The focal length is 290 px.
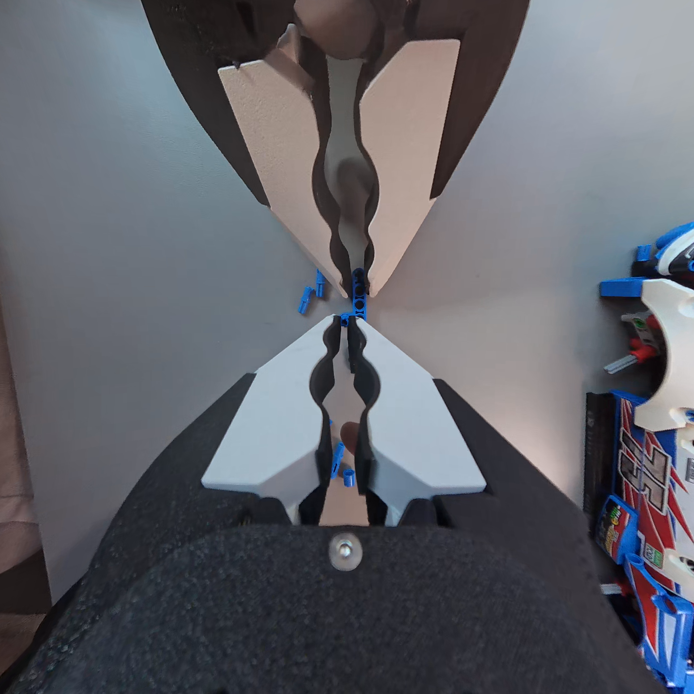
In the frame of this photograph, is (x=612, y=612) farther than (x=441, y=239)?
No

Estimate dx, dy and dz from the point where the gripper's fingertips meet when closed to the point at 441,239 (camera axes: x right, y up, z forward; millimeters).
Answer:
(52, 44, 5)

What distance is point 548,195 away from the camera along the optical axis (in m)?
0.152

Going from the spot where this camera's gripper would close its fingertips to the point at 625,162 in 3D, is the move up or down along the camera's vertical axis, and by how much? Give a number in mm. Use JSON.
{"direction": "up", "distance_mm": 79}

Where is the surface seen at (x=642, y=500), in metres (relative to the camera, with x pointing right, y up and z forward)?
(0.160, -0.083, 0.157)

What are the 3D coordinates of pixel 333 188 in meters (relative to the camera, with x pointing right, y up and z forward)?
(-0.007, 0.084, 0.155)

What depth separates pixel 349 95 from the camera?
0.145 metres

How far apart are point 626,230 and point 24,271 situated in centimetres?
33.5

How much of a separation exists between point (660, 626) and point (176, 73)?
1.028ft

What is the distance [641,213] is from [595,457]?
0.451 feet

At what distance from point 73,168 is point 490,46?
202mm

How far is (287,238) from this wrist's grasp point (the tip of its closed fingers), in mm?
57

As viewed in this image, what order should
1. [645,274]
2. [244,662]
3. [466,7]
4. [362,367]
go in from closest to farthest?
[244,662]
[466,7]
[362,367]
[645,274]

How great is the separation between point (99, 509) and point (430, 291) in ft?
0.860

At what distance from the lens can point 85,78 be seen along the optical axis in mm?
147

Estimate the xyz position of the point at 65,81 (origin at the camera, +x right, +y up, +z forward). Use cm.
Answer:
(-14.2, 13.5, 14.8)

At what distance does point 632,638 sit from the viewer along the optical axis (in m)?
0.178

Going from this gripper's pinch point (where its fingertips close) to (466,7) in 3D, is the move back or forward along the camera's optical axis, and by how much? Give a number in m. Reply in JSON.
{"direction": "back", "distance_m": 0.086}

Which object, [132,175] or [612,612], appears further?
[132,175]

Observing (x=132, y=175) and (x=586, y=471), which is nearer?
(x=132, y=175)

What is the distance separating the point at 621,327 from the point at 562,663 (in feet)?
0.609

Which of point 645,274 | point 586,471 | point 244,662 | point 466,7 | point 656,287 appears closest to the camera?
point 244,662

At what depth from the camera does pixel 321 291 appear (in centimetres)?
16.2

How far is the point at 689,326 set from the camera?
0.122m

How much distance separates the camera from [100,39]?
0.144 m

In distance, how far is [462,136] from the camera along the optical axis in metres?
0.087

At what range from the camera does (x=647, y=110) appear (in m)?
0.143
